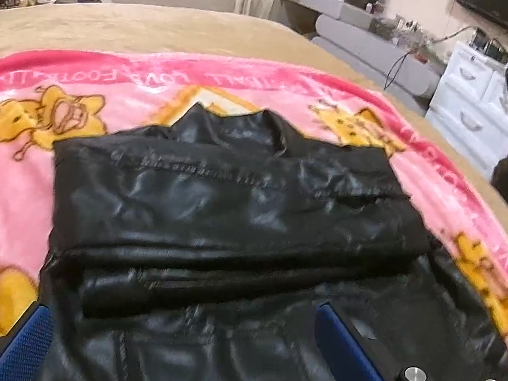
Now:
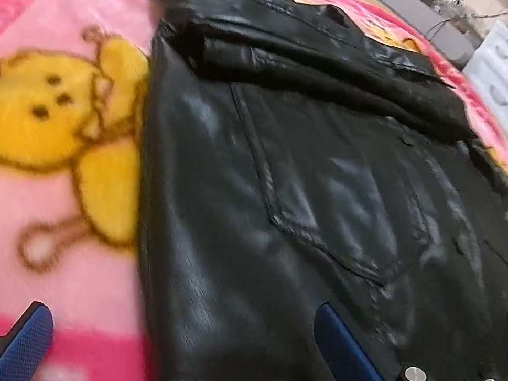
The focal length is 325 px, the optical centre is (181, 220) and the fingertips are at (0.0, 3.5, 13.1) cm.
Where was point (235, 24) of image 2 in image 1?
[119, 245]
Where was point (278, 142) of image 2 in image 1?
out of view
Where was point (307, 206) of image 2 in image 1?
out of view
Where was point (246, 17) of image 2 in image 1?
[139, 216]
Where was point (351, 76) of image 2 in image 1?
[268, 262]
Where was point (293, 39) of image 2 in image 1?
[190, 242]
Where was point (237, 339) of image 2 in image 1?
out of view
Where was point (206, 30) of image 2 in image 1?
[86, 261]
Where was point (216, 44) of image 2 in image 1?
[97, 281]
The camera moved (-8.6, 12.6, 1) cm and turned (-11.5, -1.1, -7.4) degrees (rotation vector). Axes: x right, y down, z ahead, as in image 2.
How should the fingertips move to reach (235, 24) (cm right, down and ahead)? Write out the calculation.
Same point in image 1: (119, 245)
Lens distortion: too large to triangulate
Estimated depth ≈ 23.1 cm
Right of the camera ≈ 4.5 cm
Down from the camera ≈ -16.1 cm
Offset = (right, down, depth) − fingertips = (4.5, -16.1, 23.1) − (0.0, 3.5, 13.1) = (4.5, -19.6, 10.0) cm
Between the fingers? no
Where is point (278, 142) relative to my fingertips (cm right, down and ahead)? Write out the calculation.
Same point in image 1: out of view, so can't triangulate
Estimated depth ≈ 18.4 cm
Right of the camera ≈ 5.8 cm
Down from the camera ≈ -4.6 cm
Offset = (right, down, depth) − fingertips = (5.8, -4.6, 18.4) − (0.0, 3.5, 13.1) = (5.8, -8.1, 5.3) cm
Between the fingers? no
